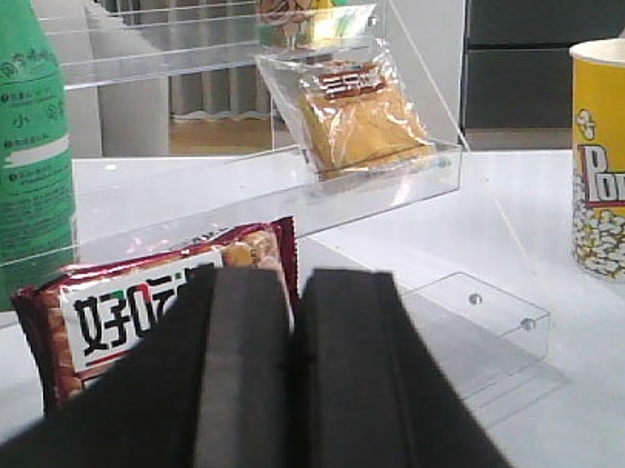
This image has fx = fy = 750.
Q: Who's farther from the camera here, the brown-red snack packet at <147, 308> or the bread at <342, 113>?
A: the bread
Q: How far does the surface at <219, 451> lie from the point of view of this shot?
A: 77mm
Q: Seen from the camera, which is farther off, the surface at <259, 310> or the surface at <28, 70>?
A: the surface at <28, 70>
